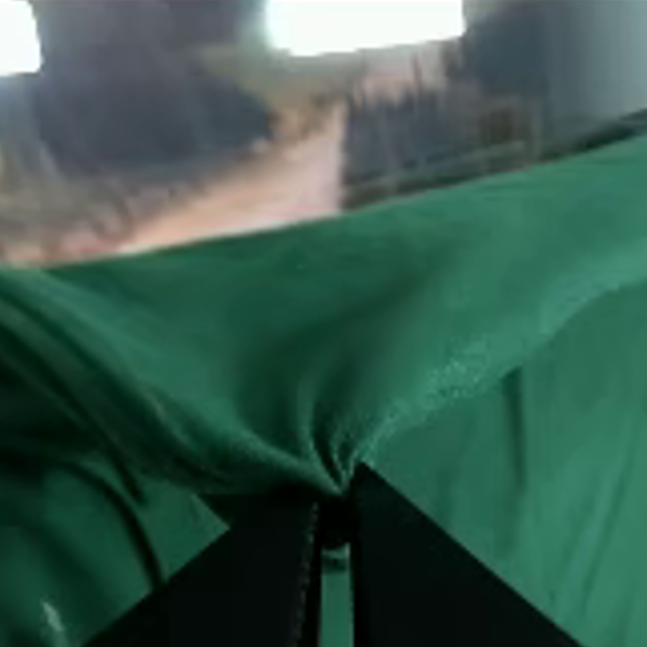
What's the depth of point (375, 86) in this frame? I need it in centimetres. Approximately 36.4 cm.
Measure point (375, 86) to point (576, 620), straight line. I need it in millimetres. Roughly 326 mm.
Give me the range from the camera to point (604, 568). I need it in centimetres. The camera is 55.1 cm from point (604, 568).
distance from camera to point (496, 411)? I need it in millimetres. Roughly 452 mm from the viewpoint.
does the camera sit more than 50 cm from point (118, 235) no
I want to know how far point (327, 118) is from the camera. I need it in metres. 0.344 m.
